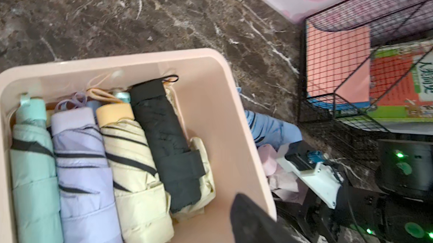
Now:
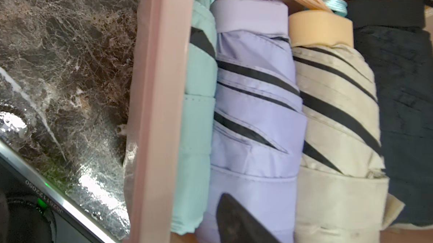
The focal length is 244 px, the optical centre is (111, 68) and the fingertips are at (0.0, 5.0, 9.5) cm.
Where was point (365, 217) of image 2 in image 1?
[153, 212]
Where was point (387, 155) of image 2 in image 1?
[160, 171]
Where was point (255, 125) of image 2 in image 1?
[77, 184]
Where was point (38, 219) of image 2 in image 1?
out of view
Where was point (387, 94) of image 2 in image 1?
[155, 136]
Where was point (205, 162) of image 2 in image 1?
[52, 218]
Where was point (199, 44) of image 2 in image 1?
[35, 150]
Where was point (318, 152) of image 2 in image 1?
[120, 185]
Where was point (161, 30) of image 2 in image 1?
out of view
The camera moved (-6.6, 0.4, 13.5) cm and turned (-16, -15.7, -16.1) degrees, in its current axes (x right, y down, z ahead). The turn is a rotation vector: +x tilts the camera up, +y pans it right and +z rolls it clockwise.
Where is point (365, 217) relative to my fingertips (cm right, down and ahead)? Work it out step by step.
In image 1: (153, 212)
Lens distortion: small
With the camera's turn undone = (153, 212) rotated by (16, 15.7, 16.1) degrees = (185, 152)
Disparity in x = 185 − 365 = -180 px
Pixels from centre = 185 − 111 = 74 px
Depth = (focal length × move right − pixels from centre × move ahead) / disparity = (244 × (-6.6) − 74 × 13.5) / (-180) = (-1610.4 − 999) / (-180) = -2609.4 / (-180) = 14.5 cm
Right of the camera ≈ 15.2 cm
Down from the camera ≈ 8.3 cm
Offset = (right, down, depth) − fingertips = (15.2, 8.3, 14.5) − (0.0, 5.0, 9.5) = (15.2, 3.3, 5.0) cm
Would closing now pinch that exact spot? no
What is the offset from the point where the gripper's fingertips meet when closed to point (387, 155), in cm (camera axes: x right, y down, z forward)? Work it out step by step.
In image 1: (160, 171)
Lens distortion: small
With the camera's turn undone = (160, 171) rotated by (16, 15.7, 16.1) degrees = (205, 121)
Disparity in x = 205 − 387 = -182 px
Pixels from centre = 205 − 111 = 94 px
Depth = (focal length × move right − pixels from centre × move ahead) / disparity = (244 × (-6.6) − 94 × 13.5) / (-182) = (-1610.4 − 1269) / (-182) = -2879.4 / (-182) = 15.8 cm
Right of the camera ≈ 17.9 cm
Down from the camera ≈ 5.3 cm
Offset = (right, down, depth) − fingertips = (17.9, 5.3, 15.8) − (0.0, 5.0, 9.5) = (17.9, 0.3, 6.3) cm
Would closing now pinch that exact spot? no
